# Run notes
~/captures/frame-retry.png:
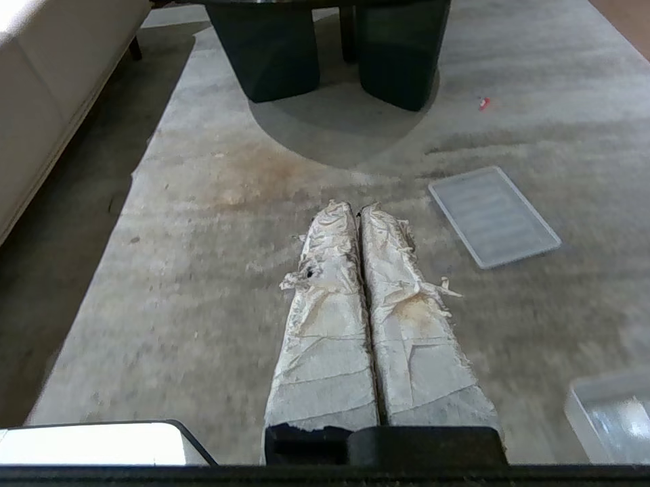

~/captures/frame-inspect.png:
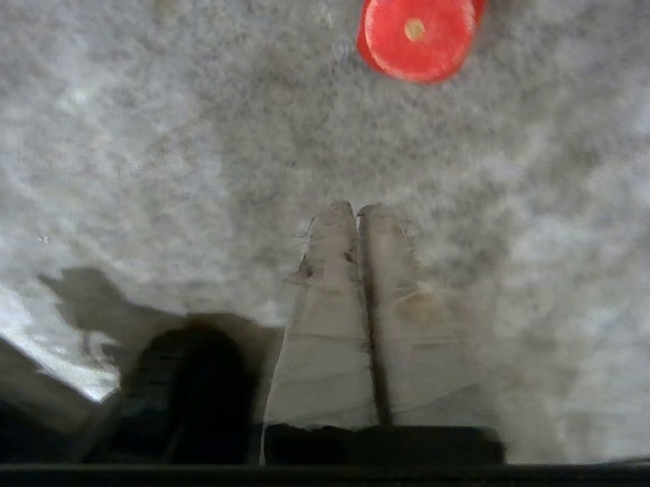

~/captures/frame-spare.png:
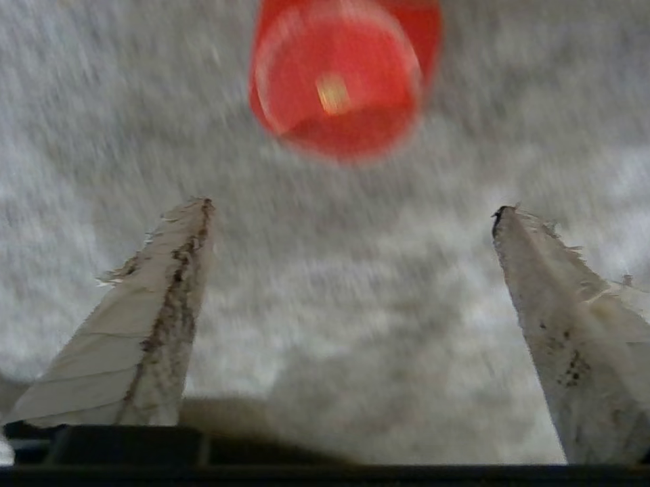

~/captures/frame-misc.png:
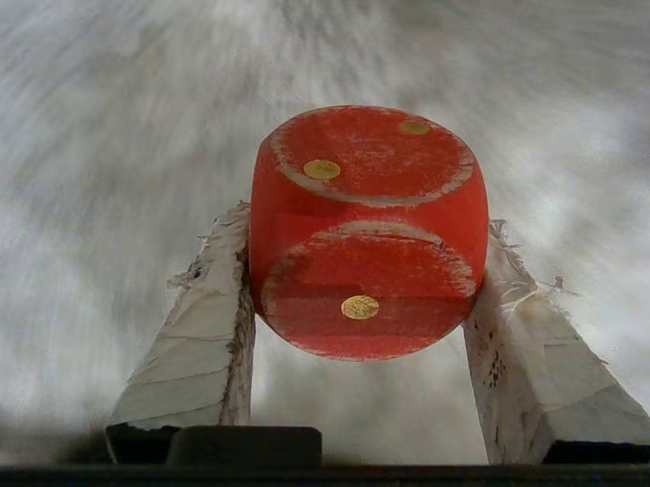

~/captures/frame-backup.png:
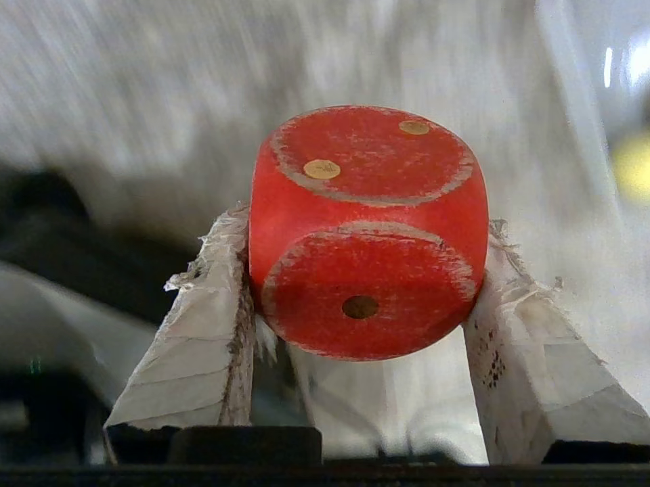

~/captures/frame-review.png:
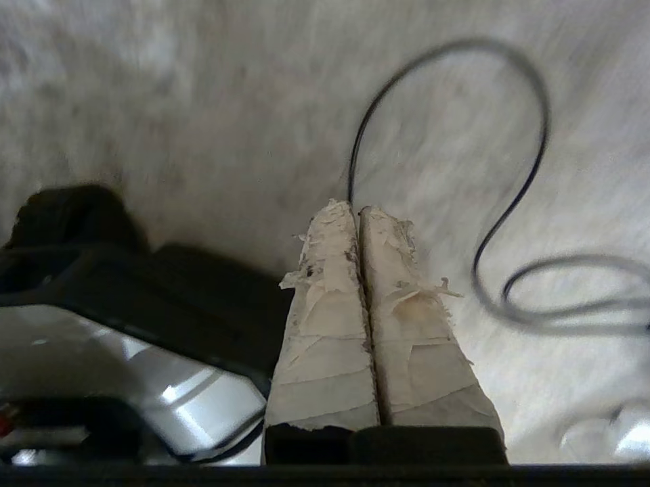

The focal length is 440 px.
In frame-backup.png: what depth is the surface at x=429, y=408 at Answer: 69.2 centimetres
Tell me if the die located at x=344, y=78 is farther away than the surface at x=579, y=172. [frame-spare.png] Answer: No
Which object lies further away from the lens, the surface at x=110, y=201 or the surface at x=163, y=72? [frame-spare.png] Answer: The surface at x=110, y=201
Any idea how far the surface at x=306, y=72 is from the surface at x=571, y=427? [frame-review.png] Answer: 68.4 centimetres
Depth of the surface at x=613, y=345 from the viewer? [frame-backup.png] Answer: 63.8 centimetres
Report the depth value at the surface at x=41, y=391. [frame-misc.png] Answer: 35.6 centimetres
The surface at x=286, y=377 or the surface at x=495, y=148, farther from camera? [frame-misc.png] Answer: The surface at x=286, y=377
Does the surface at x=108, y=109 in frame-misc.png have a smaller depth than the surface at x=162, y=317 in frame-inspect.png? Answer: Yes
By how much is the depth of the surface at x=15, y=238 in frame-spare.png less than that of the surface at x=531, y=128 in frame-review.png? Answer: 19.9 centimetres
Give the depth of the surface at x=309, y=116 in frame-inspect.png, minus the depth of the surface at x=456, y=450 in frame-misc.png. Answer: -15.1 centimetres
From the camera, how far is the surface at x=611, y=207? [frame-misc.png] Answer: 24.1 centimetres
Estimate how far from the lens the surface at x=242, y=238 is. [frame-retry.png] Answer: 103.0 centimetres
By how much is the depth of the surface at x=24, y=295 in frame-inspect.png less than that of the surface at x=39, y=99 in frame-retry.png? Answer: 49.8 centimetres
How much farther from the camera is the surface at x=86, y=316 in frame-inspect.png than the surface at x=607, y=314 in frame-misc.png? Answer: 22.6 centimetres
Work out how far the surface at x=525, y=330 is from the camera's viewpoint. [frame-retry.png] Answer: 80.3 centimetres
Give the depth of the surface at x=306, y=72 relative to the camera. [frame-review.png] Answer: 44.0 centimetres
